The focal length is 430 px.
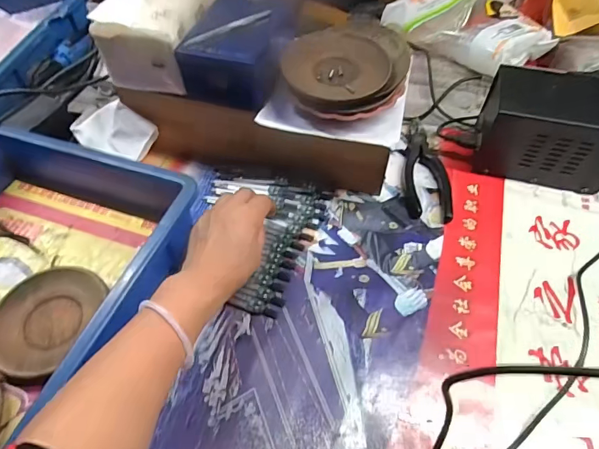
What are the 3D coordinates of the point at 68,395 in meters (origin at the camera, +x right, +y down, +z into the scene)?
(-0.151, 0.112, 0.279)

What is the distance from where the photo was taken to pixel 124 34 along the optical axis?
44.2 centimetres

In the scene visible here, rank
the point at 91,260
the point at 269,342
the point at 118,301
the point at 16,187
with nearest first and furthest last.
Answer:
the point at 118,301, the point at 269,342, the point at 91,260, the point at 16,187

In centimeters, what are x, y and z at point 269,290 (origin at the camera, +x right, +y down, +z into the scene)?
(-3.1, 7.1, 45.4)

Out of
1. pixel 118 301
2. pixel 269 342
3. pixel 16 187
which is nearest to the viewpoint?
pixel 118 301

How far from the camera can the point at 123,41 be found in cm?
45.2

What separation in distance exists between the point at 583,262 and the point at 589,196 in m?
0.10

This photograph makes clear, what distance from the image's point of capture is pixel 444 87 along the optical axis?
0.65m

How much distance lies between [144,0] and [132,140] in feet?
0.54

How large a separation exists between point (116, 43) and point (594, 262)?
572mm

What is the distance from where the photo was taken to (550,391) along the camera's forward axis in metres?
0.39

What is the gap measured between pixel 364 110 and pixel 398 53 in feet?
0.28

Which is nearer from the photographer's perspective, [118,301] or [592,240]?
[118,301]

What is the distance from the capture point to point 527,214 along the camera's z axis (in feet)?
1.67

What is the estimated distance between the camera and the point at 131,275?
38.4 centimetres

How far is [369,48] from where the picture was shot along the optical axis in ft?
1.55

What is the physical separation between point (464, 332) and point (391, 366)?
0.08 m

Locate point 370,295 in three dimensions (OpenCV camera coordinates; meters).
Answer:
(0.076, 0.075, 0.454)

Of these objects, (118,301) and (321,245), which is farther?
(321,245)

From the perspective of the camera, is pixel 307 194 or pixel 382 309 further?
pixel 307 194

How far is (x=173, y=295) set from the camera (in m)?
0.36

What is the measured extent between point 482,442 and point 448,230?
224mm

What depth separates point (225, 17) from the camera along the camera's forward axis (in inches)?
18.82
